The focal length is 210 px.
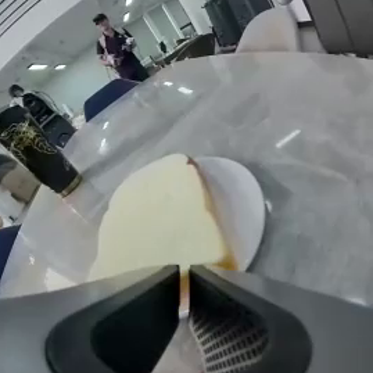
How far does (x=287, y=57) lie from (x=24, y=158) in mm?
483

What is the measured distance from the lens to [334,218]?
11.0cm

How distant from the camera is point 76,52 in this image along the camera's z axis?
13.040 ft

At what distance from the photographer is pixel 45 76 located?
3994mm

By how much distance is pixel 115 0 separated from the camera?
319.4 centimetres

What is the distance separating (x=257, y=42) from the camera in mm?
524

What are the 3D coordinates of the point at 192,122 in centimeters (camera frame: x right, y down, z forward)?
(0.8, -8.9, 28.2)

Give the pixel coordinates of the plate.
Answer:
(240,197)

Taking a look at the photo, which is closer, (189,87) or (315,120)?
(315,120)

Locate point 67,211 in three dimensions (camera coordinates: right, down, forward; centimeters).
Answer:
(-19.2, 4.3, 31.1)

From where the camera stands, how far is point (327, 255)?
0.100m

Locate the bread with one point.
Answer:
(153, 213)

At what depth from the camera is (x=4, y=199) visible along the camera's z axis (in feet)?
10.656

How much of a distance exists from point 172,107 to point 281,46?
0.344 m

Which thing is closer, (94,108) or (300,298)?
(300,298)

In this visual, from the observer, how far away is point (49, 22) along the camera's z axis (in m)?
2.640

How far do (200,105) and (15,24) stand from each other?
4.632 m

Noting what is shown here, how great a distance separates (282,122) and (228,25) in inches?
146.60

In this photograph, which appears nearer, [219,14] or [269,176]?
[269,176]
